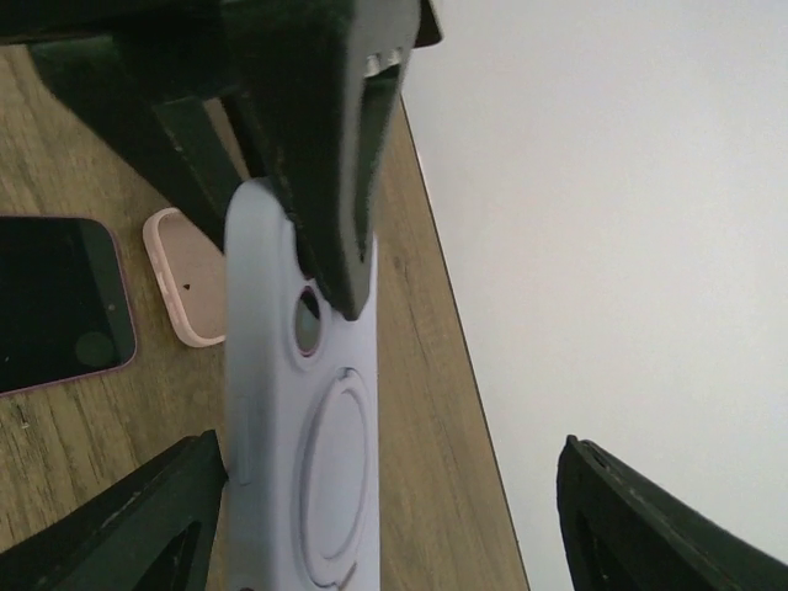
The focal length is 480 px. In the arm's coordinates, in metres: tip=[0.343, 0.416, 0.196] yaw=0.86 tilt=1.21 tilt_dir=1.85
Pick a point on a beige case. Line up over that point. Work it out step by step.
Beige case: at (187, 261)
Going straight down, the gripper lands at: (310, 475)
Error right in the image ≈ 0.037 m (as if seen from straight overhead; perspective puts the point's pixel left of the landing spot)
Error up in the image ≈ 0.121 m
Image right, in the arm's axes = (cos(yaw), sin(yaw)) = (cos(0.86), sin(0.86)) = (0.652, 0.758)
Image up, in the arm's axes = (-sin(yaw), cos(yaw)) = (-0.758, 0.652)
Move = error right × image right + error up × image up = 0.037 × (0.652, 0.758) + 0.121 × (-0.758, 0.652) = (-0.068, 0.107) m
Goal = tip + move = (0.343, 0.416) + (-0.068, 0.107) = (0.275, 0.523) m
Length of the move = √((-0.068)² + 0.107²) = 0.127 m
Lined up before moving (within 0.02 m)? 0.127 ≥ 0.02, so no
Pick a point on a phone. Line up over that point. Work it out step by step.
Phone: at (67, 329)
Going straight down, the gripper lands at: (310, 475)
Error right in the image ≈ -0.010 m
Error up in the image ≈ 0.064 m
Image right, in the arm's axes = (cos(yaw), sin(yaw)) = (cos(0.86), sin(0.86)) = (0.652, 0.758)
Image up, in the arm's axes = (-sin(yaw), cos(yaw)) = (-0.758, 0.652)
Move = error right × image right + error up × image up = -0.010 × (0.652, 0.758) + 0.064 × (-0.758, 0.652) = (-0.055, 0.034) m
Goal = tip + move = (0.343, 0.416) + (-0.055, 0.034) = (0.288, 0.450) m
Length of the move = √((-0.055)² + 0.034²) = 0.065 m
Lined up before moving (within 0.02 m)? 0.065 ≥ 0.02, so no
